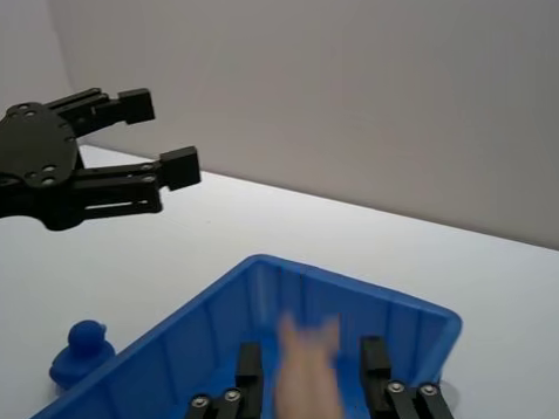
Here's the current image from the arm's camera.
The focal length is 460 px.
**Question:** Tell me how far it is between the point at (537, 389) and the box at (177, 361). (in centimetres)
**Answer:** 26.6 centimetres

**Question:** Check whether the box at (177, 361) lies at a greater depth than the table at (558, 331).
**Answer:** no

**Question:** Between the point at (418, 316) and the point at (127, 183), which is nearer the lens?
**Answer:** the point at (127, 183)

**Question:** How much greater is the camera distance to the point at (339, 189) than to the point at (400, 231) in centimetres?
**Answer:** 8.9 centimetres

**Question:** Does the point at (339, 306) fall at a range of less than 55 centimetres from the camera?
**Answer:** yes

